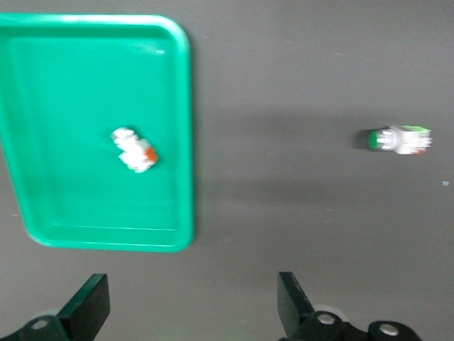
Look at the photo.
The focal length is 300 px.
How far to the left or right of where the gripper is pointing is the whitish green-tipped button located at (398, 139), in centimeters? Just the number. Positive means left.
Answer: -24.9
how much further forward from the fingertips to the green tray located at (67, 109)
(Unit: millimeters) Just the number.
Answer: 261
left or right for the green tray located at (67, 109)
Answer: left
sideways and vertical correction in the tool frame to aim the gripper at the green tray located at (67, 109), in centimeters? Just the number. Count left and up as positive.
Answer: (19.5, 14.1)
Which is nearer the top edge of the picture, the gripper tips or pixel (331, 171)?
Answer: pixel (331, 171)
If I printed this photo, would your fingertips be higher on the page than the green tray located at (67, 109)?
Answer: no
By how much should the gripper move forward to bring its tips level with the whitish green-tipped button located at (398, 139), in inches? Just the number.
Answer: 8.7
